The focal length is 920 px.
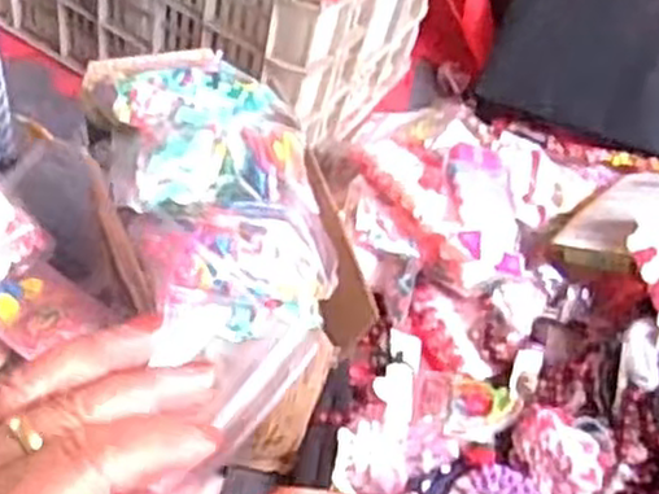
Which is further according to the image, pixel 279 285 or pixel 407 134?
pixel 407 134

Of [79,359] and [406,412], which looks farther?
[406,412]

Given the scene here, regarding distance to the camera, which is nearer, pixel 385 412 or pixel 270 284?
pixel 270 284

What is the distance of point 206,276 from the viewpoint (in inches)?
25.79

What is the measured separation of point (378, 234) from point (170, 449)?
0.79 meters

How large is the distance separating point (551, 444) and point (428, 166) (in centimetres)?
33.4

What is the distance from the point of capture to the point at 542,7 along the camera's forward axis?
1.30 meters

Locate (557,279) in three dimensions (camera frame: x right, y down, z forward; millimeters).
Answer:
(249, 37, 1056)

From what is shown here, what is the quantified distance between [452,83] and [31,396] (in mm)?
1138

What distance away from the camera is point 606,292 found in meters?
1.02

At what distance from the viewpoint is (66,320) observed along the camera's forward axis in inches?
27.75

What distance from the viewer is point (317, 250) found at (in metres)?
0.71

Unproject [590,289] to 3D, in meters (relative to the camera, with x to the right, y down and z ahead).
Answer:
(0.278, 0.047, 1.030)

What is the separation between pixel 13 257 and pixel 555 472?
544mm

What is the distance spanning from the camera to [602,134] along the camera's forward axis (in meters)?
1.28

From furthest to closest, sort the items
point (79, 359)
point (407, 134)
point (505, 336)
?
1. point (407, 134)
2. point (505, 336)
3. point (79, 359)

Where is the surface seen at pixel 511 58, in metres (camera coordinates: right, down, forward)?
(0.243, -0.254, 1.304)

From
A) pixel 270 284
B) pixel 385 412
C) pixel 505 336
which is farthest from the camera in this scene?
pixel 505 336

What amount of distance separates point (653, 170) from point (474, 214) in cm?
32.0

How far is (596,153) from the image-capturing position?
48.47 inches

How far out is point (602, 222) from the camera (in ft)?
3.38

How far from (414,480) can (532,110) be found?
61.8 cm

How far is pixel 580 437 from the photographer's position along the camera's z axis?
91.1 centimetres
